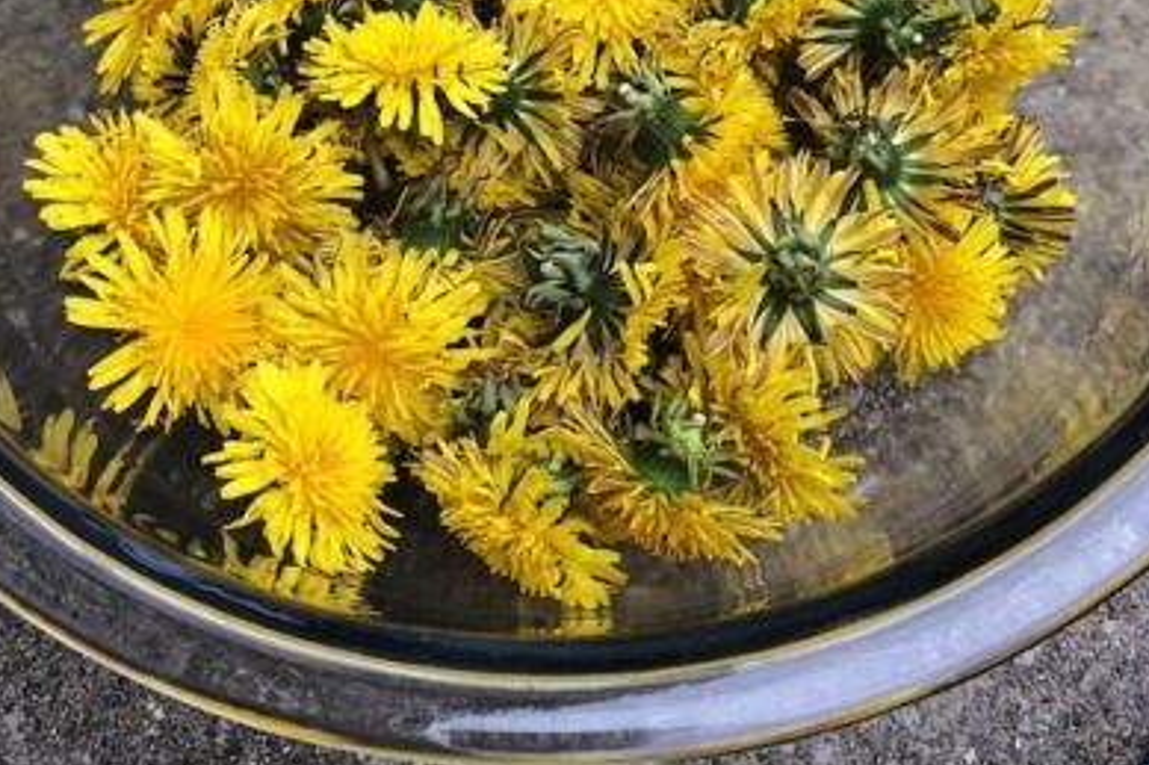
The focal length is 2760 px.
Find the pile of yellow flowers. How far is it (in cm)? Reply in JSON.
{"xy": [550, 104], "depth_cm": 47.5}
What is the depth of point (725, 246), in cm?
45.5
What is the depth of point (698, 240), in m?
0.458
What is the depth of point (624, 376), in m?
0.468
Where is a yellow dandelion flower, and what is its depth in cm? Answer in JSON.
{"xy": [798, 267], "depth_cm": 45.0}
